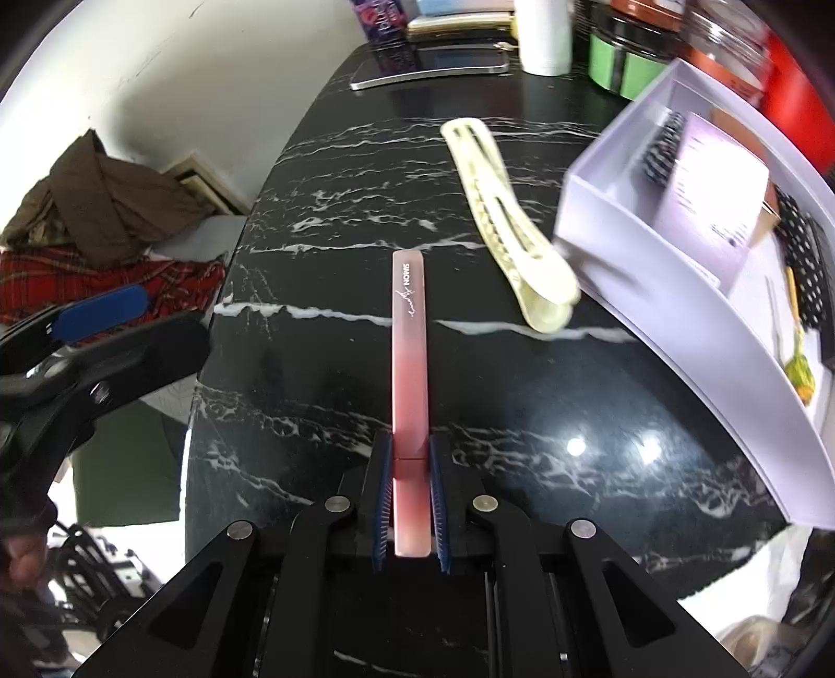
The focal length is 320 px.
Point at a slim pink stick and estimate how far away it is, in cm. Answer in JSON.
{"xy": [410, 391], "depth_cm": 12.5}
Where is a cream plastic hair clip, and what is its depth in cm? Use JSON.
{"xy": [543, 281], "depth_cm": 10.5}
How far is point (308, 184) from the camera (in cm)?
19.1
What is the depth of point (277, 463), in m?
0.145
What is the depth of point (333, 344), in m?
0.153
